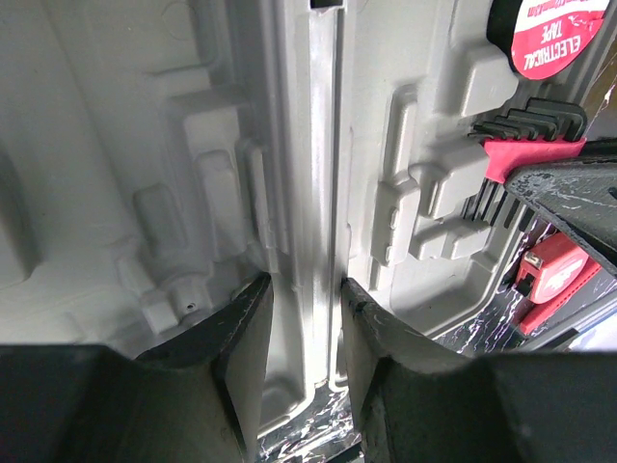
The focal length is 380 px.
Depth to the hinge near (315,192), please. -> The hinge near (315,192) sits about 115 mm away.
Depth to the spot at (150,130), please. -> The spot at (150,130) sits about 94 mm away.
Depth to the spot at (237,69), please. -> The spot at (237,69) sits about 96 mm away.
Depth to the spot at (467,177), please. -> The spot at (467,177) sits about 155 mm away.
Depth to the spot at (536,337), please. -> The spot at (536,337) sits about 474 mm away.
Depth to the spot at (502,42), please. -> The spot at (502,42) sits about 125 mm away.
